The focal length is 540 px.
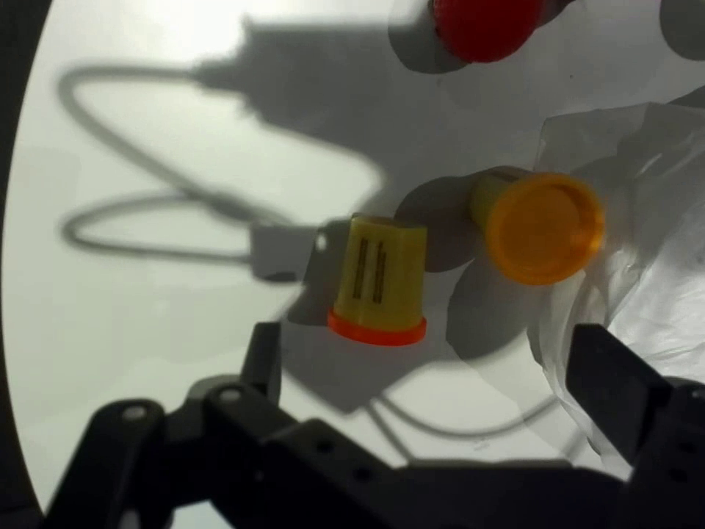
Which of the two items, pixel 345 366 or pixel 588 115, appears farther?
pixel 345 366

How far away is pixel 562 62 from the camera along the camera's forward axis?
269mm

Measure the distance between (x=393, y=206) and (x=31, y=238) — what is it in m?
0.19

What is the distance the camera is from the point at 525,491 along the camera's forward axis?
0.09 meters

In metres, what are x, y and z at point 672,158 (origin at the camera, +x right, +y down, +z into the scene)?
(0.142, -0.047, 0.248)

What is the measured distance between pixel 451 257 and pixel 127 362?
0.19 m

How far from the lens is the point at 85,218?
0.27 meters

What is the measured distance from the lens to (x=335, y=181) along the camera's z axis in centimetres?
27.8

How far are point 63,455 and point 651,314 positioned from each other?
35.8 cm

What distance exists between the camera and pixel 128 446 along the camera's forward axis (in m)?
0.10

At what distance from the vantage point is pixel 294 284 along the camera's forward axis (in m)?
0.30

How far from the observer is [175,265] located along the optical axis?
28.5 cm

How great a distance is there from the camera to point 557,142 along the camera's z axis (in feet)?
0.92

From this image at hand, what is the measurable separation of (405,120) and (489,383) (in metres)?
0.17

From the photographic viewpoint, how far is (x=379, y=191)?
28.2cm

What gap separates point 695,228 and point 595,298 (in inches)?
3.86

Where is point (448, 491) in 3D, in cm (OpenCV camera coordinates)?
(1.5, 3.5, 8.4)

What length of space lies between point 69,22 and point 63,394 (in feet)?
0.66

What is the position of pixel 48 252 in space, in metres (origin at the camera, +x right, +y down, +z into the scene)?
(-0.160, -0.006, 0.276)

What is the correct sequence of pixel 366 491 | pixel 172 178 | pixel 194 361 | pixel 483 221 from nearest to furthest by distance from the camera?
pixel 366 491 → pixel 483 221 → pixel 172 178 → pixel 194 361

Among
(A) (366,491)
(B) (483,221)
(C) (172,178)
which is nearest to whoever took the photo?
(A) (366,491)

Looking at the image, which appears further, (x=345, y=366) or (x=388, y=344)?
(x=345, y=366)
